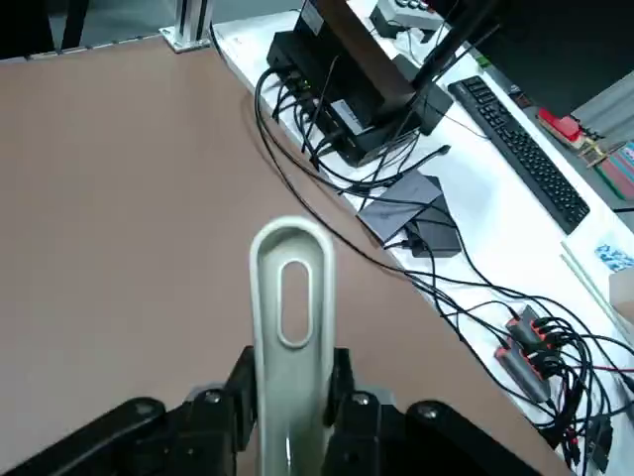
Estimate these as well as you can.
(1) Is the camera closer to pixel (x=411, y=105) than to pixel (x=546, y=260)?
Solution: yes
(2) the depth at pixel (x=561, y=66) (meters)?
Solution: 0.679 m
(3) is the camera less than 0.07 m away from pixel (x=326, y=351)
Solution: no
